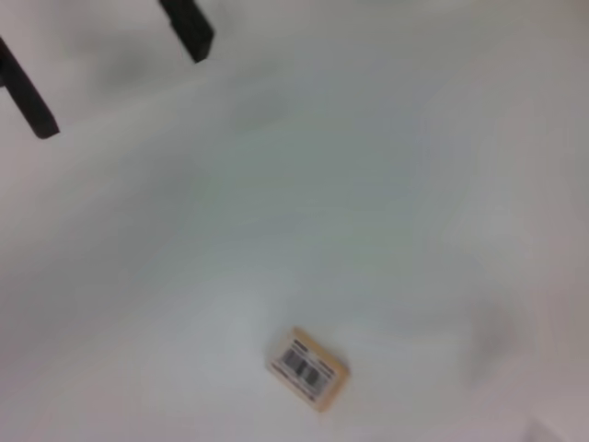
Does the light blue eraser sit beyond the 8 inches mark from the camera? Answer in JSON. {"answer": null}
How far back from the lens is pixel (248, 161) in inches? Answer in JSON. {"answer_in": 11.0}
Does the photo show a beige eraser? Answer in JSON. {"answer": true}
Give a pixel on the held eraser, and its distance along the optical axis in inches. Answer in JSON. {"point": null, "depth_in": null}
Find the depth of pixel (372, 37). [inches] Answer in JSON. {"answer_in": 11.4}
